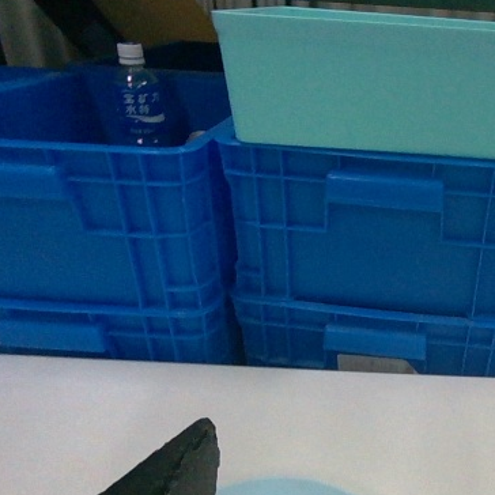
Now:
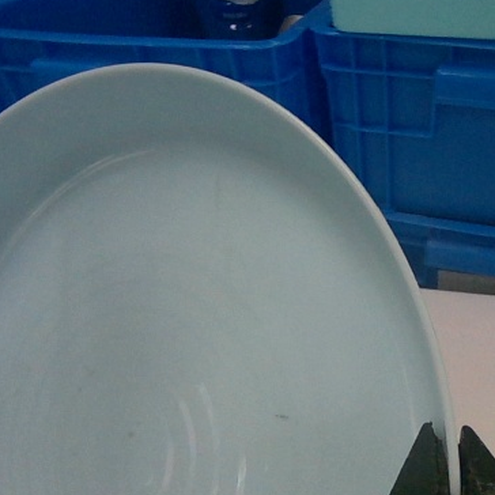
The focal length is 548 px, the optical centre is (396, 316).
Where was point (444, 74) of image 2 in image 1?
[333, 178]
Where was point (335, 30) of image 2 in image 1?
[237, 141]
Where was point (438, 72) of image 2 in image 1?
[329, 177]
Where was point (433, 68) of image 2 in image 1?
[324, 173]
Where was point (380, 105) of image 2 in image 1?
[278, 204]
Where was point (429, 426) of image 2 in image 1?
on the gripper
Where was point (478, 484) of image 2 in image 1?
on the gripper
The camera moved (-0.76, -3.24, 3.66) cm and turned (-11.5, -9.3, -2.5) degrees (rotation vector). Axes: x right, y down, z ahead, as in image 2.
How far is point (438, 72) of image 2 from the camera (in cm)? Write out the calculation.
Match in image 1: (329, 177)
Lens distortion: small
With the camera's turn undone = (329, 177) rotated by (11.5, 9.3, 2.5) degrees = (426, 52)
Disparity in y = 52 - 72 = -20 px
Pixels from centre = 52 - 316 = -264 px
Depth = (focal length * move down - pixels from centre * move ahead) / disparity = (548 * (-3.24) - (-264) * 3.66) / (-20) = (-1775.52 - (-966.24)) / (-20) = -809.28 / (-20) = 40.5 cm
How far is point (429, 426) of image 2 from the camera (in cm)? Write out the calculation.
Match in image 1: it moves with the camera, so can't triangulate
Depth by eye ~ 9.0 cm
